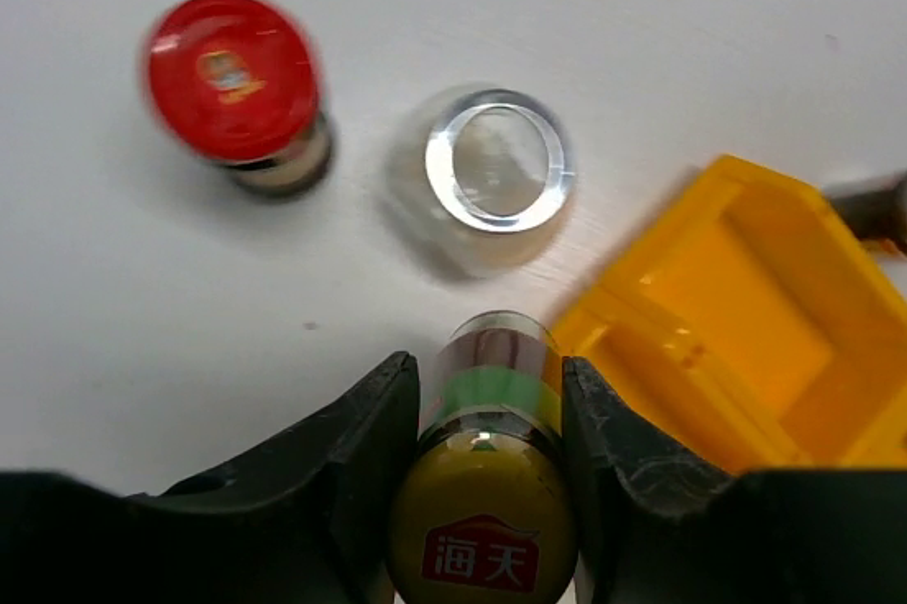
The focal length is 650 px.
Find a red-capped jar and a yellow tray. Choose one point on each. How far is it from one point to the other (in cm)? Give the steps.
Red-capped jar: pixel (232, 73), depth: about 24.6 cm
Yellow tray: pixel (746, 327), depth: about 44.2 cm
Difference across the image: about 28.9 cm
Depth difference = 44.2 - 24.6 = 19.6 cm
Total distance = sqrt(difference across the image^2 + depth difference^2) = sqrt(28.9^2 + 19.6^2) = 34.9 cm
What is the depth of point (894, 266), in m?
0.47
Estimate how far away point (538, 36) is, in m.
0.41
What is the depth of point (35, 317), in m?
0.35
